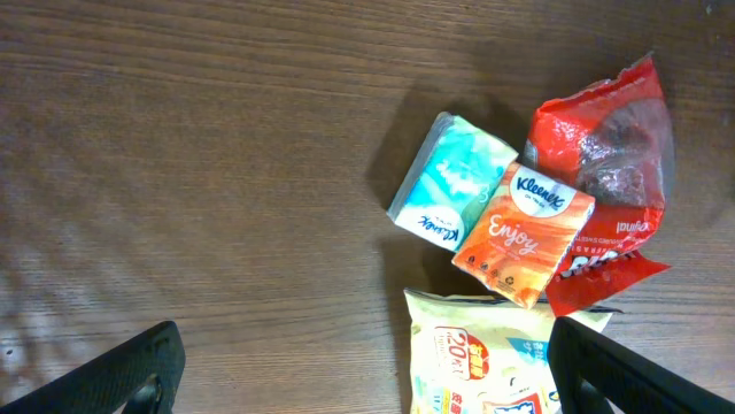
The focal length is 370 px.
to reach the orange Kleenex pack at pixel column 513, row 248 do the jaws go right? yep
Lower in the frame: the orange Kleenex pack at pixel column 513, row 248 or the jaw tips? the jaw tips
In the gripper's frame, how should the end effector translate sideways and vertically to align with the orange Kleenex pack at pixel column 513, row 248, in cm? right: 8.6 centimetres; down: 4.6 centimetres
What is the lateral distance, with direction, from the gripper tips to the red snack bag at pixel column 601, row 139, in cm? right: 13.6 centimetres
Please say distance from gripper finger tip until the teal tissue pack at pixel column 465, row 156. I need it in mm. 156 millimetres
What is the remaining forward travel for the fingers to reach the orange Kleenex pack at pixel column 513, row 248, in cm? 11.6 centimetres
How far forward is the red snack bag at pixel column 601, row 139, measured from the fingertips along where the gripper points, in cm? 14.0 centimetres
